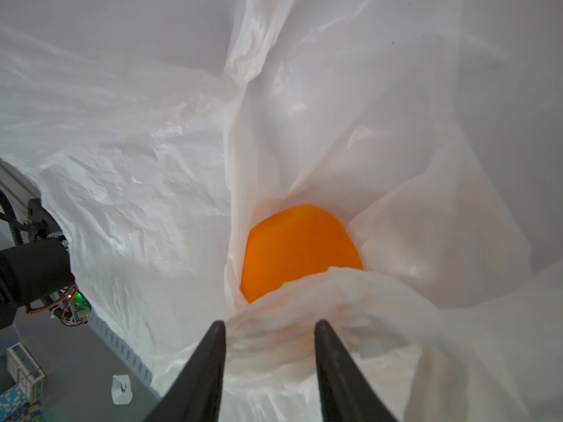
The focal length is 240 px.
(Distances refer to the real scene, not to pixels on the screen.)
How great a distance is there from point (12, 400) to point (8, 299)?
1.283 ft

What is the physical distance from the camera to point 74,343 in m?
0.344

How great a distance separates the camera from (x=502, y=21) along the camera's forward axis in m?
0.114

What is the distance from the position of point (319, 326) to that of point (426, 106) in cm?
12.0

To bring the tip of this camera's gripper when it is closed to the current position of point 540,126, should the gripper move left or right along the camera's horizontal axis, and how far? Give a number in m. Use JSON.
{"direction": "right", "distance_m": 0.129}

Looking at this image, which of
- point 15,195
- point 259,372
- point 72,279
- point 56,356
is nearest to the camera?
point 259,372

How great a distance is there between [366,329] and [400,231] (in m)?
0.056

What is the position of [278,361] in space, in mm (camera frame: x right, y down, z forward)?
(-2, 64, 110)

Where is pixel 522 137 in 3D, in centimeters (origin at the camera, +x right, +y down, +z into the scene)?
(11.6, -3.4, 12.1)

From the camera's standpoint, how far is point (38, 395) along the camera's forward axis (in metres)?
0.423

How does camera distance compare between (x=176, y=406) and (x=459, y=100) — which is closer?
(x=176, y=406)

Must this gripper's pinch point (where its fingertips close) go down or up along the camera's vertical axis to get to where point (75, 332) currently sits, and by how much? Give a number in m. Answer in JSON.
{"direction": "down", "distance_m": 0.122}

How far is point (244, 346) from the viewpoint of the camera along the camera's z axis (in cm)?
11.0

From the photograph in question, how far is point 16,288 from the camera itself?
9.01 inches

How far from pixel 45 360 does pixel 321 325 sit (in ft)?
1.861

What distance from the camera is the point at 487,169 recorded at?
127mm

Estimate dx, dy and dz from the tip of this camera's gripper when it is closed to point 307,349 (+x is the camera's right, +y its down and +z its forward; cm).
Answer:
(1.8, 1.2, 1.4)

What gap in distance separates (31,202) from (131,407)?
287mm

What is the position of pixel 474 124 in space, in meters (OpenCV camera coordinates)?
(0.098, -0.042, 0.126)

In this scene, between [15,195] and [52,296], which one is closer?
[52,296]

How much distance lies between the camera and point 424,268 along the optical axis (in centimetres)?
14.2

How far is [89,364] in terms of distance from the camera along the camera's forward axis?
33.7cm

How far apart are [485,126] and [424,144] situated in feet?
0.087

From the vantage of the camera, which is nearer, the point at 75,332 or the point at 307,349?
the point at 307,349

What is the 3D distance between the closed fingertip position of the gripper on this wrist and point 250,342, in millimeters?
19

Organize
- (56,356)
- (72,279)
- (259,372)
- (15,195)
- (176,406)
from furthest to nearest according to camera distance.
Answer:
1. (56,356)
2. (15,195)
3. (72,279)
4. (259,372)
5. (176,406)

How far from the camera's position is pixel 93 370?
0.334m
